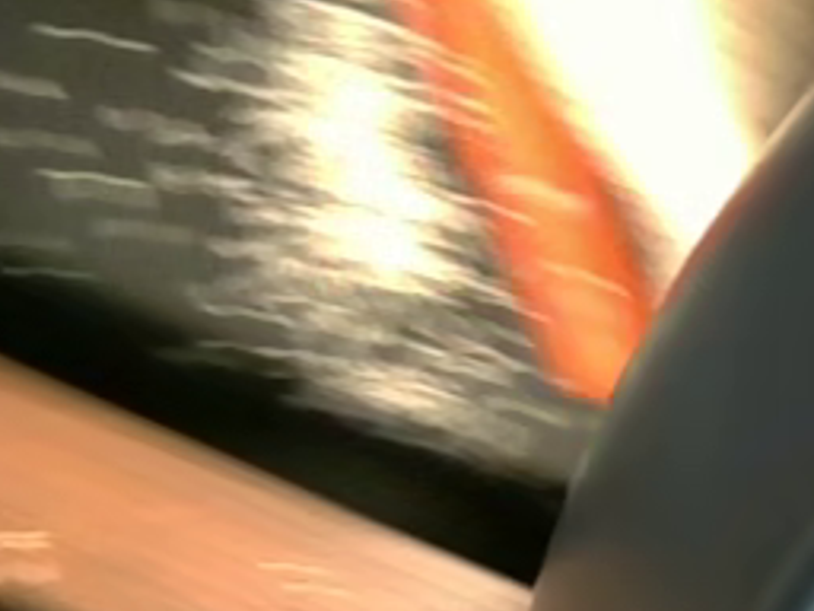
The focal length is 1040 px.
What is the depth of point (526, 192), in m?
0.250
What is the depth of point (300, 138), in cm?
27.1
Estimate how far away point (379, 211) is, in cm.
27.2
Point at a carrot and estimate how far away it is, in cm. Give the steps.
Location: (558, 224)
Endpoints: (460, 155), (557, 115)
Size in pixels = √((557 - 460)² + (155 - 115)²) = 105 px
True size ≈ 2.7 cm
Depth = focal length × true size / size in pixels = 1040 × 2.7 / 105 = 26.7 cm
